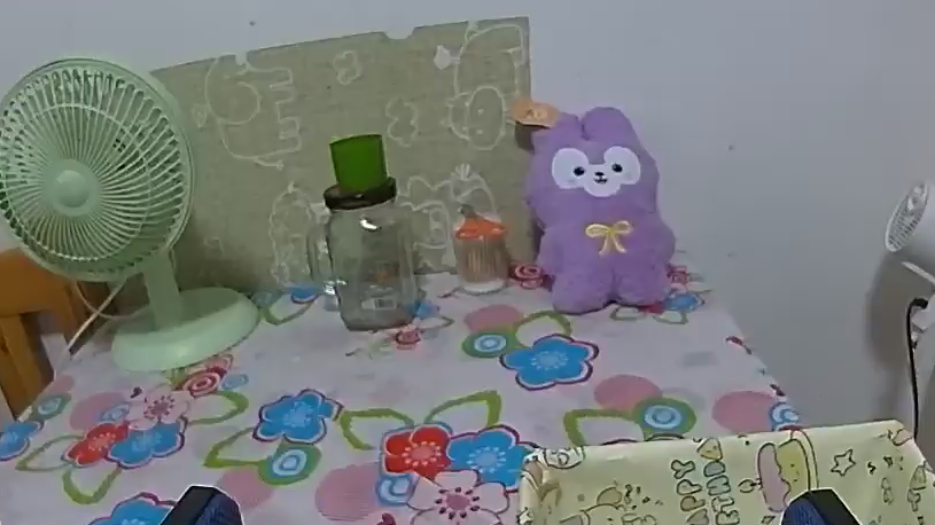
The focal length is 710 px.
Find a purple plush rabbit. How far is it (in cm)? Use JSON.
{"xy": [607, 247], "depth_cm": 67.6}
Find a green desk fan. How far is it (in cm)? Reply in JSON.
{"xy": [91, 174], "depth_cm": 52.9}
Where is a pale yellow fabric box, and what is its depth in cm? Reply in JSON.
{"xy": [639, 506], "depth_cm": 33.5}
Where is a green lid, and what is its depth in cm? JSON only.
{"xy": [358, 158], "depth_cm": 64.5}
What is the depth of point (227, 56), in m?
0.717
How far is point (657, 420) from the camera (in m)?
0.516
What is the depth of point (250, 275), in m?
0.821
